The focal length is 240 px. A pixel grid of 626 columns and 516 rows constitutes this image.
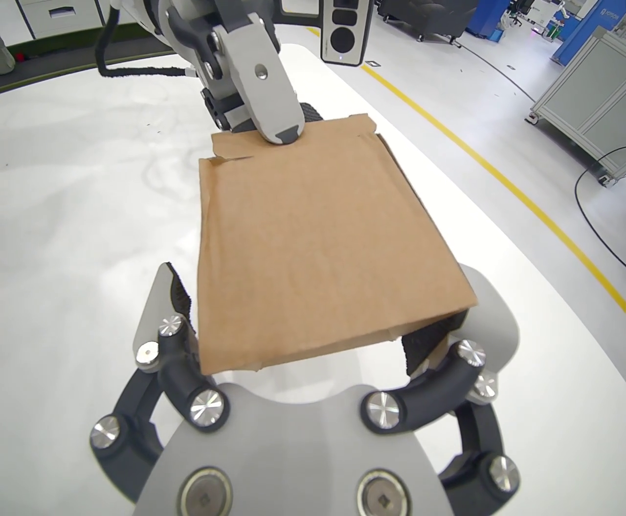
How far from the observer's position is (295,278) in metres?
0.073

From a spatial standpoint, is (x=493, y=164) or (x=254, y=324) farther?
(x=493, y=164)

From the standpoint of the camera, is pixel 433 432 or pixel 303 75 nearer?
pixel 433 432

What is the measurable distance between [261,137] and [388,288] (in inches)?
3.62

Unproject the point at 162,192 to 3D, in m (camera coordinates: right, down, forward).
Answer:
(-0.156, -0.065, 0.261)

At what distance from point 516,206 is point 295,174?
5.993ft

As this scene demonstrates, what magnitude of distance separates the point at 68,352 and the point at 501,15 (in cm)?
612.7

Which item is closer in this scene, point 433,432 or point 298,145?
point 298,145

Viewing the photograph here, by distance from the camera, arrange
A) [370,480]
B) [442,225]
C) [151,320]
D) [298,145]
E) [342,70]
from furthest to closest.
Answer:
[342,70] > [442,225] > [298,145] > [151,320] > [370,480]

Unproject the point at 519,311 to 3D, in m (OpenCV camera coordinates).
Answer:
(0.241, 0.066, 0.241)

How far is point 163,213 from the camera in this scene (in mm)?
249

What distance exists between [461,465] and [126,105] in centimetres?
48.6

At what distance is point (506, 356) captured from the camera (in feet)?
0.215

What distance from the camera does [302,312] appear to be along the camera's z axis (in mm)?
68

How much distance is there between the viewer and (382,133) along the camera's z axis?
1.196 ft

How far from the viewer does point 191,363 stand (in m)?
0.070

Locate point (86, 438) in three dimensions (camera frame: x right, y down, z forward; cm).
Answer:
(-15.2, 13.3, 15.3)

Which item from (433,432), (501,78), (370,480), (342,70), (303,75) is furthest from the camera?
(501,78)

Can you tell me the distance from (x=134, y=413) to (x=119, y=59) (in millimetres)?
1009

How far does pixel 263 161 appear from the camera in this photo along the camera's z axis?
0.106m

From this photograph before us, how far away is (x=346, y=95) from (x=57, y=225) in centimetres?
45.0

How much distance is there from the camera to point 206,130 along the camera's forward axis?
32.0 centimetres

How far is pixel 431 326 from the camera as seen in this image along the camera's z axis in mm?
77
